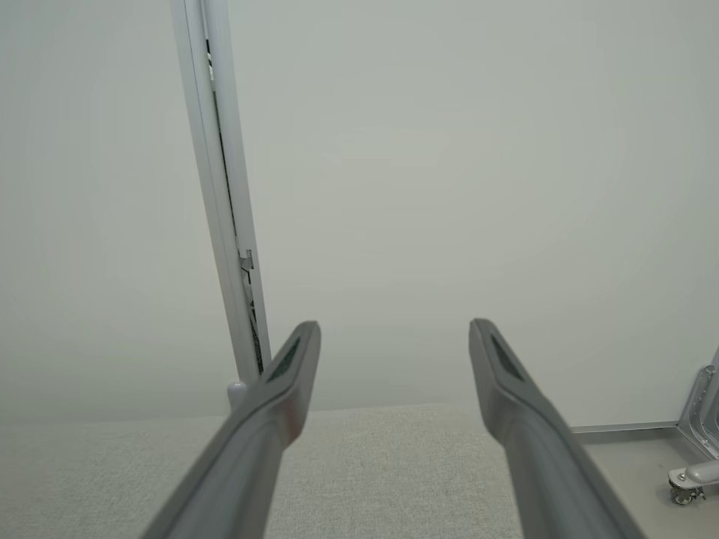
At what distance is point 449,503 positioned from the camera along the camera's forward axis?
33.2cm

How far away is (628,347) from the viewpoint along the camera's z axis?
73.2 cm

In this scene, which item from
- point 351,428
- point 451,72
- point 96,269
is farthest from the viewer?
point 96,269

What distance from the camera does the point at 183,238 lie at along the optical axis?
0.621 meters

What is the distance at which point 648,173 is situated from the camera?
606 mm

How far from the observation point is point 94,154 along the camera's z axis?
0.569m

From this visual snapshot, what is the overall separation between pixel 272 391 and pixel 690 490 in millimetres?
970

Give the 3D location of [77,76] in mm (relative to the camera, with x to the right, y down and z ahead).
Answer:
(-396, -271, 532)

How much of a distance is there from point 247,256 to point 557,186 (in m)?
0.548

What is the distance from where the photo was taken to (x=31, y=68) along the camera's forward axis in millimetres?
524

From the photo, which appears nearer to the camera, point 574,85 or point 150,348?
point 574,85

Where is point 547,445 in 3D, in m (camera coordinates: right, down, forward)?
(0.034, 0.032, 0.065)

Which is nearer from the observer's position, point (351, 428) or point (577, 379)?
point (351, 428)

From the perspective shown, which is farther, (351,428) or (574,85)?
(574,85)

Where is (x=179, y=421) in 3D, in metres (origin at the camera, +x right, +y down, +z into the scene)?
(-0.218, 0.185, 0.463)

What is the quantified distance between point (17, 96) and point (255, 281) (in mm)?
423

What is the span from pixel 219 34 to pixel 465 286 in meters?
0.559

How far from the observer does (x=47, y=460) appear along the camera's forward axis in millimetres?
390

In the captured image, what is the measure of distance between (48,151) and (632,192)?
0.948 meters

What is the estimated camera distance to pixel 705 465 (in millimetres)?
667

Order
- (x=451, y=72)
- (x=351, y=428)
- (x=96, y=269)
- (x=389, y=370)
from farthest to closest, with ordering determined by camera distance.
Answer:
(x=389, y=370) > (x=96, y=269) > (x=451, y=72) > (x=351, y=428)

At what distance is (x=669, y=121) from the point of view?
0.574 meters

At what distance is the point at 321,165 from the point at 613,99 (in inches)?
19.21
